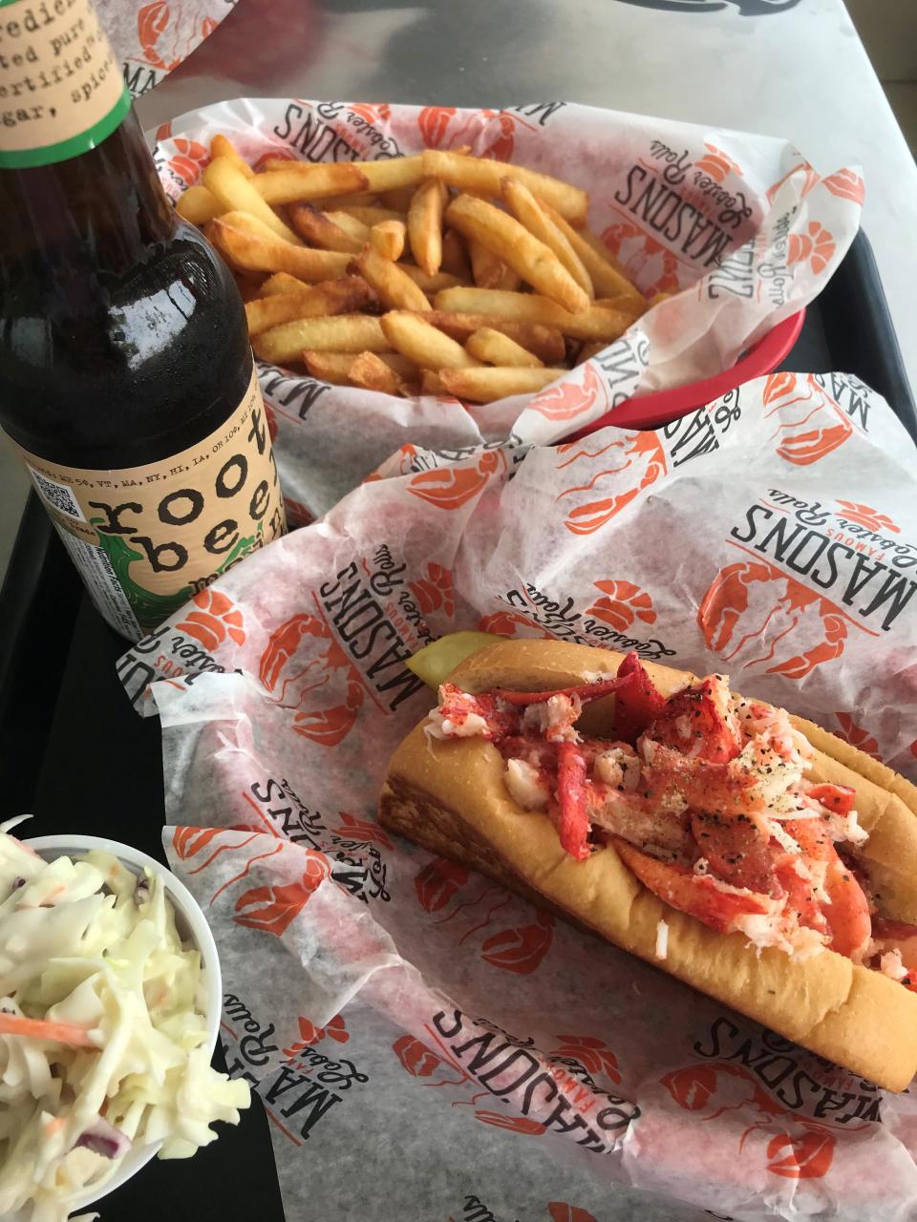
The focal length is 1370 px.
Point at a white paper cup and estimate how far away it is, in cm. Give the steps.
Location: (187, 934)
Endpoints: (143, 853), (151, 1157)
Span in pixels = √((151 - 143)² + (1157 - 853)²) = 304 px
Physical span ≈ 7.4 cm
Distance = focal length · physical span / span in pixels = 1370 · 7.4 / 304 = 33.3 cm
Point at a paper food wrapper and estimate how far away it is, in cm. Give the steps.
Location: (640, 210)
Endpoints: (175, 196), (855, 221)
Span in pixels = √((855 - 175)² + (221 - 196)²) = 680 px
Physical span ≈ 25.2 cm
Distance = focal length · physical span / span in pixels = 1370 · 25.2 / 680 = 50.8 cm
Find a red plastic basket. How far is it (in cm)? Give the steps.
Location: (706, 388)
Endpoints: (564, 439), (799, 336)
Span in pixels = √((799 - 564)² + (439 - 336)²) = 257 px
Physical span ≈ 8.4 cm
Distance = focal length · physical span / span in pixels = 1370 · 8.4 / 257 = 44.8 cm
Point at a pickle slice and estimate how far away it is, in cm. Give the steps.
Location: (446, 655)
Endpoints: (415, 672), (490, 632)
Span in pixels = √((490 - 415)² + (672 - 632)²) = 85 px
Physical span ≈ 2.7 cm
Distance = focal length · physical span / span in pixels = 1370 · 2.7 / 85 = 43.5 cm
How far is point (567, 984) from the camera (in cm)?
40.9
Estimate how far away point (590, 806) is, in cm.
38.2
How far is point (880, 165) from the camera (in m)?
0.607
